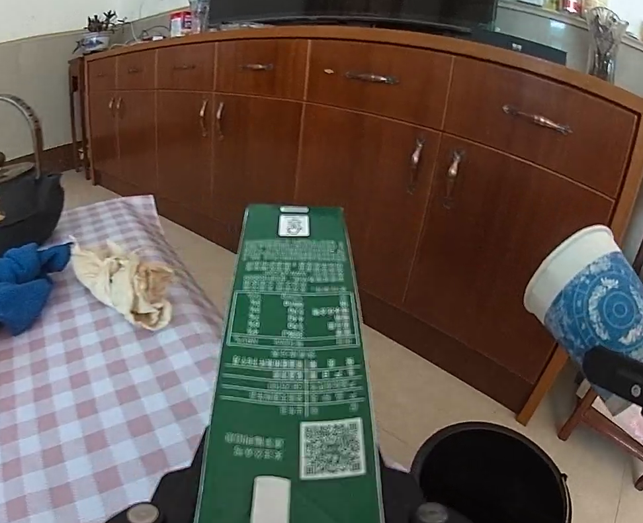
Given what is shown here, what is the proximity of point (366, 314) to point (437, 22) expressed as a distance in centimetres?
85.7

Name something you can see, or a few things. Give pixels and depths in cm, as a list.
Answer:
- long wooden sideboard [363, 149]: 94.3 cm

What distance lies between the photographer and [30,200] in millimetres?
352

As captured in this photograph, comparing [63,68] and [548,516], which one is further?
[63,68]

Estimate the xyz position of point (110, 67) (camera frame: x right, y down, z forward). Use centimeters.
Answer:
(-94.8, -96.7, 157.7)

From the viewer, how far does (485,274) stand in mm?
836

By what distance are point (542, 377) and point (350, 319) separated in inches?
34.22

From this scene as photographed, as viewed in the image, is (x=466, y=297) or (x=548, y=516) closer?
(x=548, y=516)

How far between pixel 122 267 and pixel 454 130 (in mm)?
710

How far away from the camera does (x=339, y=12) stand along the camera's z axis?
3.730 feet

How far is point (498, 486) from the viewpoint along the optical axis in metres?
0.53

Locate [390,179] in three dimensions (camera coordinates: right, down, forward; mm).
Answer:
(161, -193, 922)

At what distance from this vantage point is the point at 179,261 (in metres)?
0.43

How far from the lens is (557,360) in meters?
0.76

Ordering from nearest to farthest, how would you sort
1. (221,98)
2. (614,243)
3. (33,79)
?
(614,243) < (221,98) < (33,79)

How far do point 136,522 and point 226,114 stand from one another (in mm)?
1274

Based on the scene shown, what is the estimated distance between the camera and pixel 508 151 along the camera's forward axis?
728 mm

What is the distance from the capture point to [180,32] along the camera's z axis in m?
1.62
